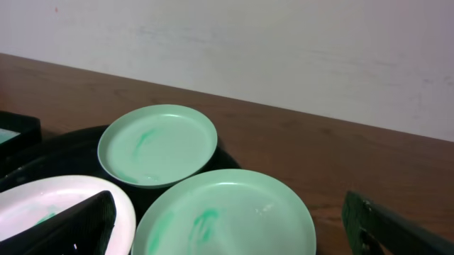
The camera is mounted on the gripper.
Left/right offset of the back plate at [157, 144] with respect to the end effector in inches? Answer in JSON. Count left as positive. -> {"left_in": 4}
Could you work out how far sideways the hand needs to shift to line up with the white plate at [42, 202] in inches? Answer in JSON. Use signs: + is left. -> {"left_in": 9}
Tell me whether the jaws would still fall short of the back plate at [157, 144] once pushed 7in along their axis. Answer in JSON. -> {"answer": true}
how far do I still have to push forward to be even with the white plate at [42, 202]
I need it in inches. Answer in JSON. -> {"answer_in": 6}
